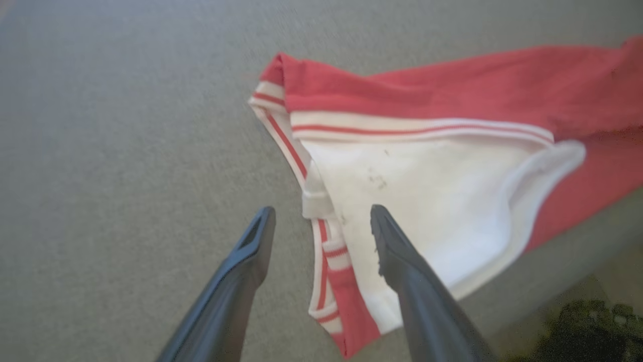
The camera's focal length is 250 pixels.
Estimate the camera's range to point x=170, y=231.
Around 146mm
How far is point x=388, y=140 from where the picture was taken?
Around 157mm
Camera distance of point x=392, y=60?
Around 198mm
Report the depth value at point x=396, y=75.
Around 182mm
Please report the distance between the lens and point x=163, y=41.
Around 195mm
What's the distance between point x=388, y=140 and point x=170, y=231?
Around 146mm
